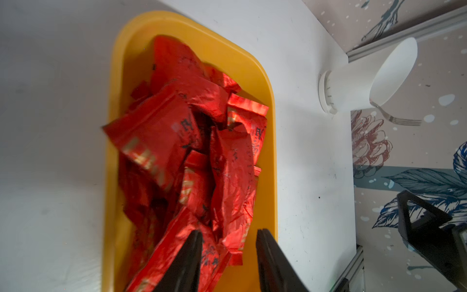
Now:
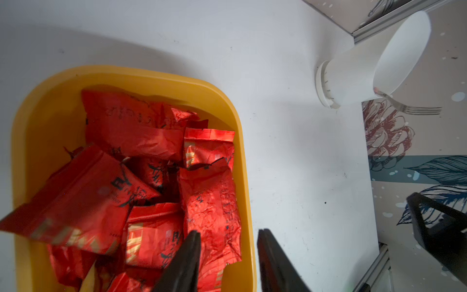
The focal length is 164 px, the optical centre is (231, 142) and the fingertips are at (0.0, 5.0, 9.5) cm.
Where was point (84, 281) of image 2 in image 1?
[146, 210]
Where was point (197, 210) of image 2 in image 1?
[232, 166]
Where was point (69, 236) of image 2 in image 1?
[148, 160]
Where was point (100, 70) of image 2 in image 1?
[178, 21]
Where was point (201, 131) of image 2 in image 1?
[243, 100]
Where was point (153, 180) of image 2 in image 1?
[200, 136]
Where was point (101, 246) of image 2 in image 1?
[164, 180]
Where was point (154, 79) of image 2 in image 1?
[215, 42]
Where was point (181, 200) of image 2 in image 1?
[219, 158]
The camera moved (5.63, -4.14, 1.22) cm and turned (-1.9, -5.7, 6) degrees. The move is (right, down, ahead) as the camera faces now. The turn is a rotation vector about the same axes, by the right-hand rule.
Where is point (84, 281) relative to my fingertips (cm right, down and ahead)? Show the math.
Match in image 1: (146, 210)
Lens distortion: small
Without the rotation = (146, 210) rotated by (1.9, 5.7, -6) degrees = (173, 208)
Shift in x = 173 − 84 = 89 px
Pixels from centre = 173 − 231 = -58 px
Depth = (focal length × move right − pixels from centre × move ahead) ÷ shift = (164 × 5.63 − (-58) × 1.22) ÷ 89 = (923.32 − (-70.76)) ÷ 89 = 994.08 ÷ 89 = 11.2 cm
Right of the camera ≈ -10.1 cm
Down from the camera ≈ 8.9 cm
Offset = (right, down, depth) − fingertips = (-10.1, 8.9, 11.2) − (0.0, 5.0, 9.5) = (-10.1, 3.9, 1.7) cm
If I closed now, would that point be between the fingertips? no
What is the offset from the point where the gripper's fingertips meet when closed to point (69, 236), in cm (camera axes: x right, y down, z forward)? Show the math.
Match in image 1: (148, 160)
Lens distortion: small
Without the rotation = (148, 160) rotated by (1.9, 5.7, -6) degrees = (170, 161)
Shift in x = 170 − 69 = 101 px
Pixels from centre = 170 − 231 = -61 px
Depth = (focal length × move right − pixels from centre × move ahead) ÷ shift = (164 × 5.63 − (-61) × 1.22) ÷ 101 = (923.32 − (-74.42)) ÷ 101 = 997.74 ÷ 101 = 9.9 cm
Right of the camera ≈ -9.8 cm
Down from the camera ≈ 5.3 cm
Offset = (right, down, depth) − fingertips = (-9.8, 5.3, 9.9) − (0.0, 5.0, 9.5) = (-9.8, 0.3, 0.4) cm
If I closed now, would that point be between the fingertips? no
